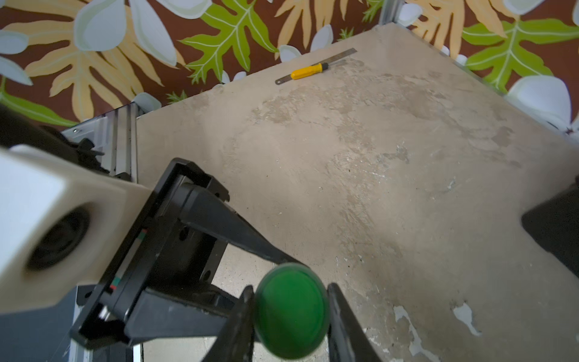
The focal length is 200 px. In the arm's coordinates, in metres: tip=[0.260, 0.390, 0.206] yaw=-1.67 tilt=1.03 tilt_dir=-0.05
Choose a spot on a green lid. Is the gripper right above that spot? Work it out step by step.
Green lid: at (292, 308)
Where the gripper would land: (289, 296)
Gap right in the picture: about 0.001 m
Gap up in the picture: about -0.005 m
Picture right, in the arm's axes = (cos(yaw), sin(yaw)) = (cos(-1.67), sin(-1.67)) = (-0.099, -0.995)
Picture up, in the arm's axes = (-sin(yaw), cos(yaw)) = (0.995, -0.099)
Move = gap right * picture right + gap up * picture up = 0.001 * (-0.099, -0.995) + (-0.005) * (0.995, -0.099) = (-0.005, -0.001) m
Goal = tip + move = (0.260, 0.390) + (-0.005, -0.001) = (0.255, 0.389) m
Length of the move = sqrt((-0.005)^2 + (-0.001)^2) = 0.005 m
Lined up (within 0.02 m)? 0.005 < 0.02, so yes
